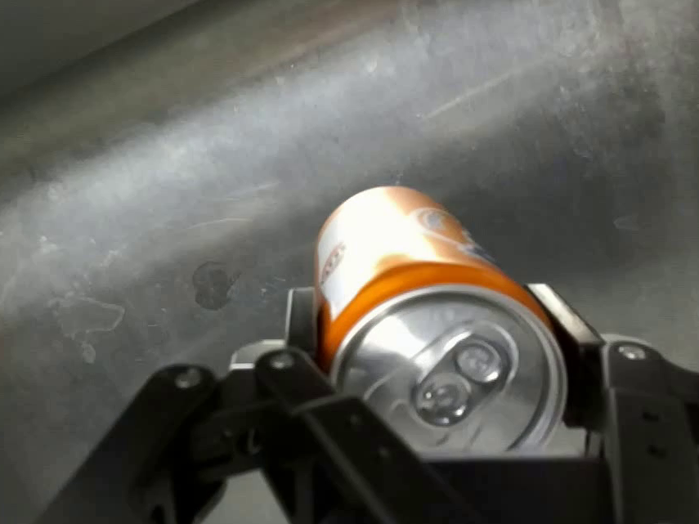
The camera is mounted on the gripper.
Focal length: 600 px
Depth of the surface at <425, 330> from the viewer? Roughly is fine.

5 inches.

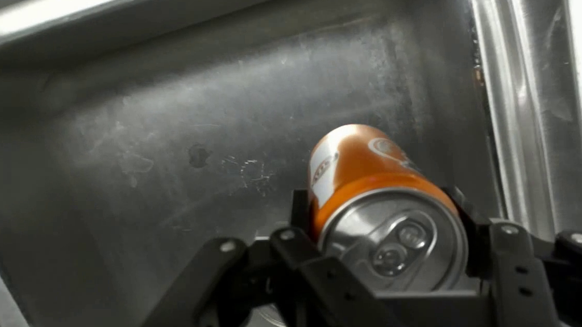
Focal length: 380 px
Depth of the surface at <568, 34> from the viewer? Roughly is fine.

8 inches.

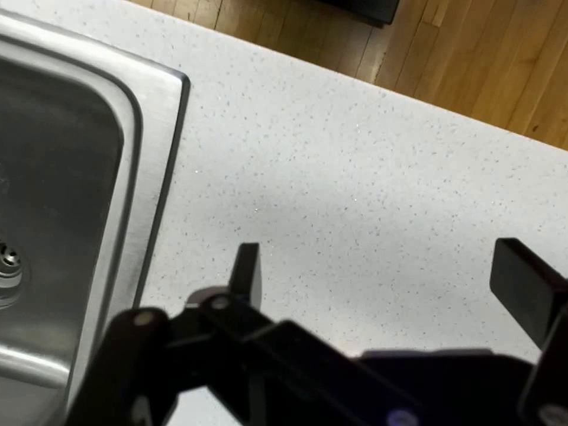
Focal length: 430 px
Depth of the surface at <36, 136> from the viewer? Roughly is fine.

20 inches.

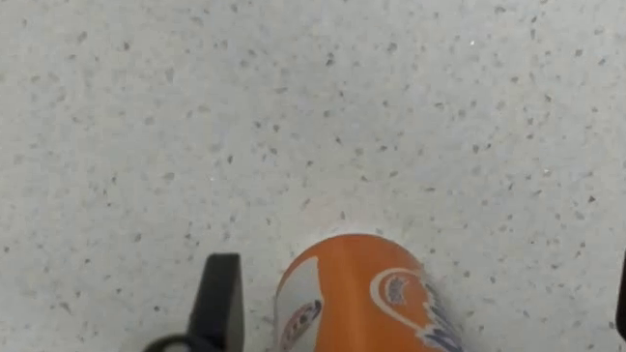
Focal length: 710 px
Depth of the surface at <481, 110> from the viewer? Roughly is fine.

10 inches.

